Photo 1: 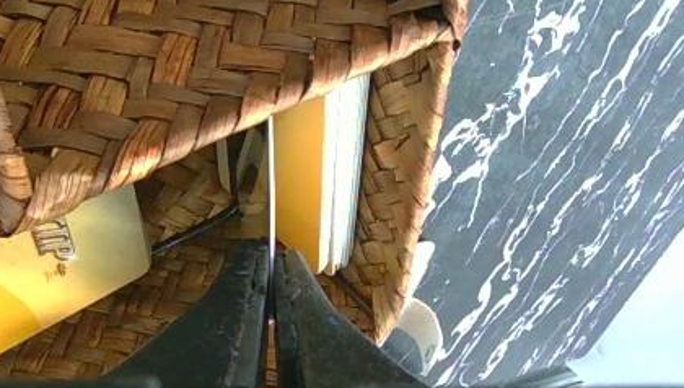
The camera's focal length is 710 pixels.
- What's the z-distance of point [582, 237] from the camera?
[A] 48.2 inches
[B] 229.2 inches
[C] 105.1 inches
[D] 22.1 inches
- D
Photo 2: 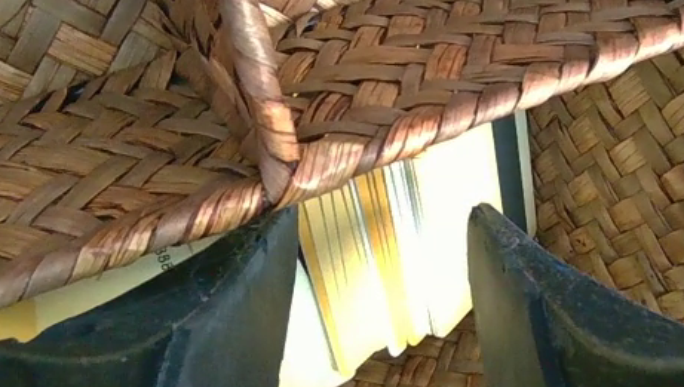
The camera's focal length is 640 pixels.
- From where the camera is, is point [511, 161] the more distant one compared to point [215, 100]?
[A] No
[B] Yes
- B
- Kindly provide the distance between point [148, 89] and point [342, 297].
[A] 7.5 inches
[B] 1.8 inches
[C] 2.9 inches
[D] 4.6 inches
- C
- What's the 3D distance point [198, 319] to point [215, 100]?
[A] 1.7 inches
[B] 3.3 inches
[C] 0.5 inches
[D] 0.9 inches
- A
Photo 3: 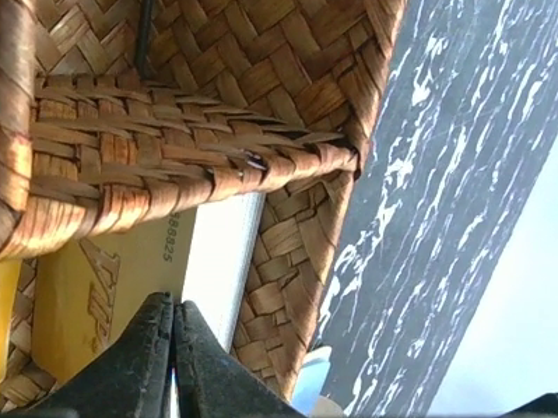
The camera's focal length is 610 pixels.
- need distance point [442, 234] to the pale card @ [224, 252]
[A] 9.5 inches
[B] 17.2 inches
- B
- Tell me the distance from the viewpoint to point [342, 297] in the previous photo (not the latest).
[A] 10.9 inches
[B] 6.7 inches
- B
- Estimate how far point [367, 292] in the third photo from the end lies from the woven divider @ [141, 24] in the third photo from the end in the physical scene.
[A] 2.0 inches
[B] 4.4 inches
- B
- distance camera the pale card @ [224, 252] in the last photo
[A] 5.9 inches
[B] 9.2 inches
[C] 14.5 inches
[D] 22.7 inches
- A
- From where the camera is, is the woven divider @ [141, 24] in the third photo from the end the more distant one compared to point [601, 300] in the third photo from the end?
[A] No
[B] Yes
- A
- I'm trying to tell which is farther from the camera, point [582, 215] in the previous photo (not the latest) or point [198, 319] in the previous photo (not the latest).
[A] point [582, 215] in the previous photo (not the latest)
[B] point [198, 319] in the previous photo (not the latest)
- A
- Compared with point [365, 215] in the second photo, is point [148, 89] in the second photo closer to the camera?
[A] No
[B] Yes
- B
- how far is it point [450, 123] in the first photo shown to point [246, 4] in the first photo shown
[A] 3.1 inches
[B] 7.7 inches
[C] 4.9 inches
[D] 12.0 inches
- B
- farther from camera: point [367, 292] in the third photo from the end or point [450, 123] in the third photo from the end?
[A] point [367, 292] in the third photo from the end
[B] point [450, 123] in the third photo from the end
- B
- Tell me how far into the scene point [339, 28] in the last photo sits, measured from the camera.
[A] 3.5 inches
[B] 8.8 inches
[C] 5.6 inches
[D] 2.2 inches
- C
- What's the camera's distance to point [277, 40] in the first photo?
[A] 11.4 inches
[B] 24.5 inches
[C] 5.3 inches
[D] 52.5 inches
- C
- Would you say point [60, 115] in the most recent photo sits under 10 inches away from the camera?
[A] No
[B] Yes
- B
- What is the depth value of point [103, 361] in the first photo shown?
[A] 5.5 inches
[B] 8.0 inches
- B
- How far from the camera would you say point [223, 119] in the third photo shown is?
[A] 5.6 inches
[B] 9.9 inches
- A
